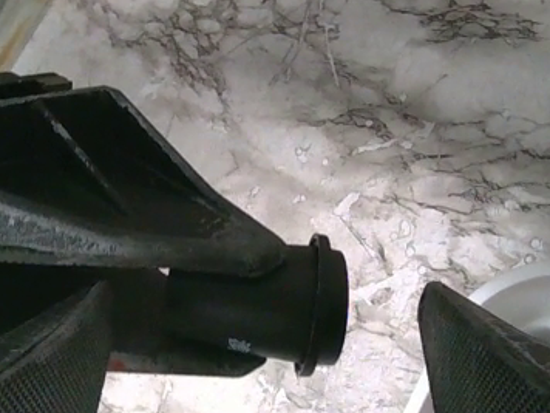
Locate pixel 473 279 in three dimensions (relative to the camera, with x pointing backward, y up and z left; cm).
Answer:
(-29.7, -3.6, -9.8)

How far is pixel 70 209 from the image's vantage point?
0.478ft

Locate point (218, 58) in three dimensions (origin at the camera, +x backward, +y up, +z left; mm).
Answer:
(-440, 106, 40)

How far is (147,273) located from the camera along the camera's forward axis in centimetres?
16.9

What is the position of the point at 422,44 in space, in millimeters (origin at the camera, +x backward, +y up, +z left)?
(-348, 92, -84)

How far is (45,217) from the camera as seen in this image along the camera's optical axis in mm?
134

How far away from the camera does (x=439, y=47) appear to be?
13.47 inches

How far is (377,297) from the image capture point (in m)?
0.322

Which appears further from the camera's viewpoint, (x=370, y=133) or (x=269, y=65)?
(x=269, y=65)

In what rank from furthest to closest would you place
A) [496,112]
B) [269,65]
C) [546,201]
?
1. [269,65]
2. [496,112]
3. [546,201]

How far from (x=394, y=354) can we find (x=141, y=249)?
20.6cm

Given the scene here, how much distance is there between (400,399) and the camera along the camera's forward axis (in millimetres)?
301

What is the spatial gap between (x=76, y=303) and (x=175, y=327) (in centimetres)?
2.9

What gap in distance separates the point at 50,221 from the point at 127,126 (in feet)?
0.158

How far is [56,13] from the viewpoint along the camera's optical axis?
0.582 metres

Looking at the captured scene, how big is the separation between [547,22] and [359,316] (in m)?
0.180

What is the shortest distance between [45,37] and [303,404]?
1.434 ft

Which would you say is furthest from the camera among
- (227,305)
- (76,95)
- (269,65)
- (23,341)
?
(269,65)

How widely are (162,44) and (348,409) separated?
31.2cm

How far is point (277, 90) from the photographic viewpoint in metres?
0.400

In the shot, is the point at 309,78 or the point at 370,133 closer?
the point at 370,133

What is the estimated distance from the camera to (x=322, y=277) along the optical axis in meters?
0.142

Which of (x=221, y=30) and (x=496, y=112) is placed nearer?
(x=496, y=112)
